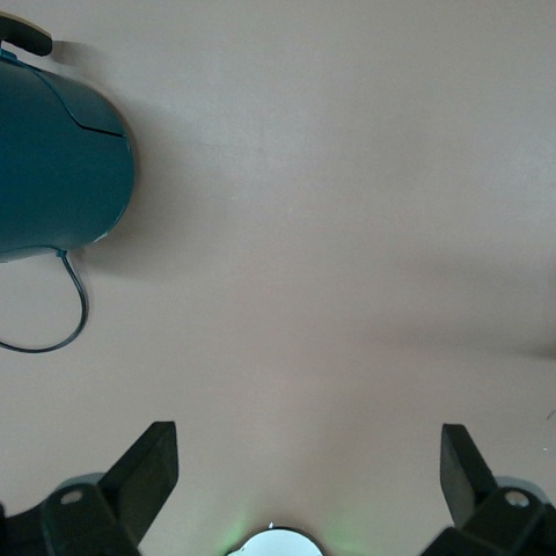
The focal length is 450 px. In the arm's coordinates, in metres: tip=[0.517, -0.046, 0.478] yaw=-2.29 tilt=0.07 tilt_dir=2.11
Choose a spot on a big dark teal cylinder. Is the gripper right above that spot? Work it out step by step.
Big dark teal cylinder: at (53, 190)
Spot straight below the gripper: (337, 275)
Error right in the image ~ -0.283 m
Error up in the image ~ 0.117 m
Image right, in the arm's axes = (cos(yaw), sin(yaw)) = (cos(-2.29), sin(-2.29)) = (-0.659, -0.752)
Image up, in the arm's axes = (-sin(yaw), cos(yaw)) = (0.752, -0.659)
Move = error right * image right + error up * image up = -0.283 * (-0.659, -0.752) + 0.117 * (0.752, -0.659) = (0.274, 0.136) m
New position = tip + move = (0.517, -0.046) + (0.274, 0.136) = (0.791, 0.090) m
Distance to move = sqrt(0.274**2 + 0.136**2) = 0.306 m
Lined up (within 0.02 m)? 0.306 >= 0.02, so no
